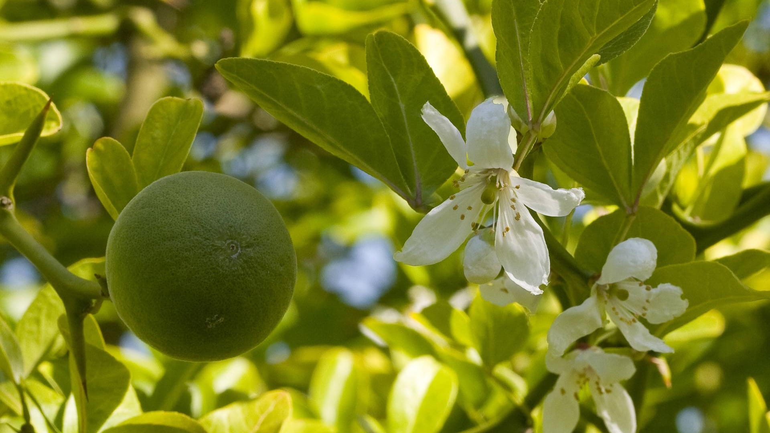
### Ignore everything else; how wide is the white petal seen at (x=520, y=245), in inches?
0.4 in.

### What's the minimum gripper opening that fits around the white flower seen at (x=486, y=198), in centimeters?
4.4 cm.

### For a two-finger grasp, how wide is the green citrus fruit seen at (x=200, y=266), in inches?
1.5 in.

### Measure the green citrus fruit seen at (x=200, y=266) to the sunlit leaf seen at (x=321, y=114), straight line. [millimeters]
39 mm.

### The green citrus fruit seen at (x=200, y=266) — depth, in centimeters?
23.1 cm.

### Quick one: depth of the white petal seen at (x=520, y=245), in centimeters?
23.5 cm.

